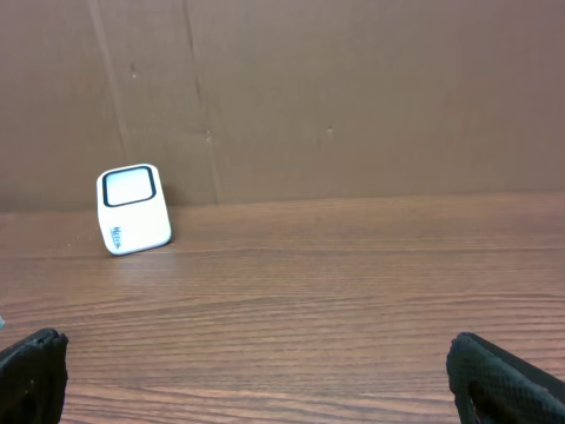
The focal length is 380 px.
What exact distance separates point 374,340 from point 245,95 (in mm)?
396

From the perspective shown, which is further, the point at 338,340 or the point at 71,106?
the point at 71,106

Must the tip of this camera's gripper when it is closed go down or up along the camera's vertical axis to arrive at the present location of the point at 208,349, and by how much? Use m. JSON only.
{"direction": "down", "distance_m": 0.092}

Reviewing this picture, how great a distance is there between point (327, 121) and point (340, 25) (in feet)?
0.435

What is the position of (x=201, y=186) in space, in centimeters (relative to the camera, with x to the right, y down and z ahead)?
(-13.8, -4.3, 64.7)

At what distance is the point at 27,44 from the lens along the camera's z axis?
0.568m

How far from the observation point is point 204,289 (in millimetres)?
433

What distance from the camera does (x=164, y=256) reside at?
1.661 feet

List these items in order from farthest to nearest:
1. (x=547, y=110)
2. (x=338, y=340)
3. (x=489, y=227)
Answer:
(x=547, y=110) → (x=489, y=227) → (x=338, y=340)

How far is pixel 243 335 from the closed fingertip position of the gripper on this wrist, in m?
0.281

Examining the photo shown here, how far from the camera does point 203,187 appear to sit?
648mm

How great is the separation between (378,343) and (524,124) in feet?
1.360

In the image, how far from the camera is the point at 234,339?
35.8 centimetres

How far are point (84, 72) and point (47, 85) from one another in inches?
2.81

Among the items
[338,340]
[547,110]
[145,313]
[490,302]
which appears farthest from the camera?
[547,110]

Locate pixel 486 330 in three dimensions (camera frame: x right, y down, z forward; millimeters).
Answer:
(181, 105, 344)

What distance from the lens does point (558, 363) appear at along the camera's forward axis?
308 mm

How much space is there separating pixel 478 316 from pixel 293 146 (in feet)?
1.158

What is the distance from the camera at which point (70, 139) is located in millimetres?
632

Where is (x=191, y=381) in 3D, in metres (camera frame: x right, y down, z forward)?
(-0.077, 0.142, 0.317)

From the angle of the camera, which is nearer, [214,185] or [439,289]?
[439,289]

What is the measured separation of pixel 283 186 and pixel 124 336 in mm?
347

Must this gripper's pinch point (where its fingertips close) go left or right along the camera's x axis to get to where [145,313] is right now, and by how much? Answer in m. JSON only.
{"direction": "left", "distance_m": 0.142}

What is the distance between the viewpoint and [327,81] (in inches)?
21.81

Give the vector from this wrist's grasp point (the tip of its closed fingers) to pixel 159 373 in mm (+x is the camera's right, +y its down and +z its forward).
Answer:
(-103, 106, 231)

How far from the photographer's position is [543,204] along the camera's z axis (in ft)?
1.813
